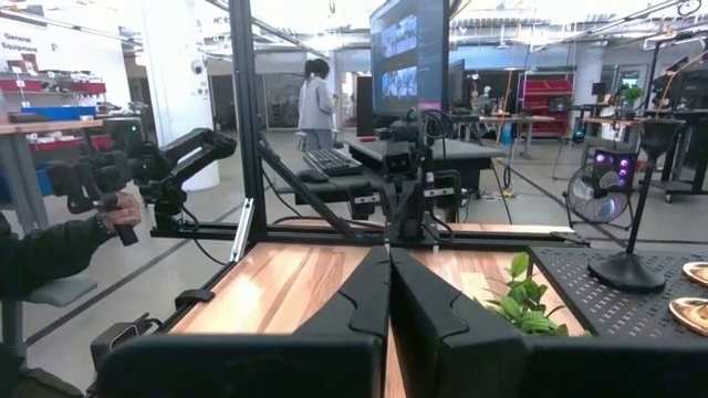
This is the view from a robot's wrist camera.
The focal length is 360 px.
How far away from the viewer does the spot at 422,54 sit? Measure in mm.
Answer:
1057
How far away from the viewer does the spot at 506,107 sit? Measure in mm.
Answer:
4689
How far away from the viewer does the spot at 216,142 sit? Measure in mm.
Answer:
860
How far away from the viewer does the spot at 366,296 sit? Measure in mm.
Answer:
72
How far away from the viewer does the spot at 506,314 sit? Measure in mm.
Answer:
302
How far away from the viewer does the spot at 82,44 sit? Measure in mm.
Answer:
4016
